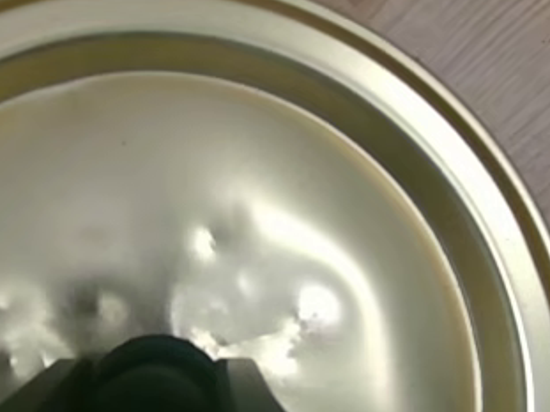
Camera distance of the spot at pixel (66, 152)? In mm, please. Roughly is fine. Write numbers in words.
One hundred thirty-four millimetres
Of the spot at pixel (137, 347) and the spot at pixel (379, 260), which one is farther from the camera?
The spot at pixel (379, 260)
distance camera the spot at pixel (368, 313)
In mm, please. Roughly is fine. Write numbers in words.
One hundred forty-two millimetres
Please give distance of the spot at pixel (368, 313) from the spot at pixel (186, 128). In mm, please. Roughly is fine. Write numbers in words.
Fifty-three millimetres
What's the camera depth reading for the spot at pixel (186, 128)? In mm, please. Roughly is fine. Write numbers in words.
One hundred thirty-eight millimetres
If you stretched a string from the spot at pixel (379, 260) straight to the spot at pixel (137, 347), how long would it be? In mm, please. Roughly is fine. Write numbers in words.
Fifty-three millimetres
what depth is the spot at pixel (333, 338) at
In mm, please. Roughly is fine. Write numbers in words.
One hundred forty-one millimetres
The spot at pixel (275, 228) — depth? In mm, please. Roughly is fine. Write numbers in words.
One hundred forty millimetres
